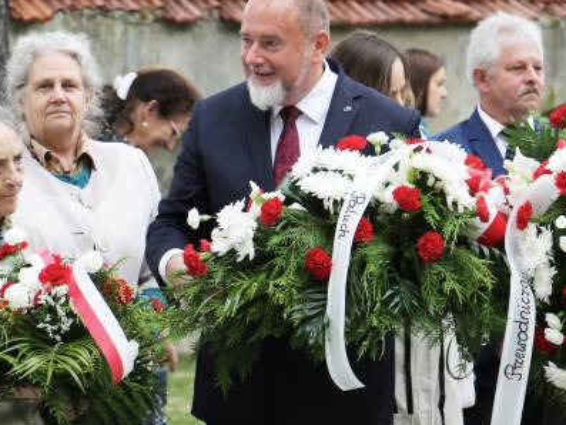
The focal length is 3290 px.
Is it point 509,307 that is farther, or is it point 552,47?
point 552,47

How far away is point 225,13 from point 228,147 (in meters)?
14.7

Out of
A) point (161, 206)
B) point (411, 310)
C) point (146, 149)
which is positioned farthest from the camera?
point (146, 149)

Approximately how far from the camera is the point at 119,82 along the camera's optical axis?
611 inches

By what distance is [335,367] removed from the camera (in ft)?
30.5

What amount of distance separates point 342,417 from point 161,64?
14984 millimetres

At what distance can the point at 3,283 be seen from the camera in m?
10.2

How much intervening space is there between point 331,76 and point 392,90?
2.70 m

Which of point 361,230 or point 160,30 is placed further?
point 160,30

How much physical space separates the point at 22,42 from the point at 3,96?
149 inches

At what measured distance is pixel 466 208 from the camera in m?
9.61

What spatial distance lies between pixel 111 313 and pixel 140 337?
290mm

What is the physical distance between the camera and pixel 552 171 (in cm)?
970

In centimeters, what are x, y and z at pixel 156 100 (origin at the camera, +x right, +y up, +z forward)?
(-58, 51, 1504)

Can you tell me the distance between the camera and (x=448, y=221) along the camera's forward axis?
9446 millimetres

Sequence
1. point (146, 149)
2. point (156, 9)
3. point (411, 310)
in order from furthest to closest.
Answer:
point (156, 9)
point (146, 149)
point (411, 310)

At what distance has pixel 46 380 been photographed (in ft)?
32.3

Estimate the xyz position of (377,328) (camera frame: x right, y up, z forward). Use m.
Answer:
(0.27, -0.33, 9.29)

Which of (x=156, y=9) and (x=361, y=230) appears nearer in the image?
(x=361, y=230)

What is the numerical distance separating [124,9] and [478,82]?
11.7 meters

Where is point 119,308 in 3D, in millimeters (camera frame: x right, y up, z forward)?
(-518, -304, 10417)

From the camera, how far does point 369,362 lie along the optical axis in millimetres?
10361

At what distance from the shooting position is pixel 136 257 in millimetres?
11898
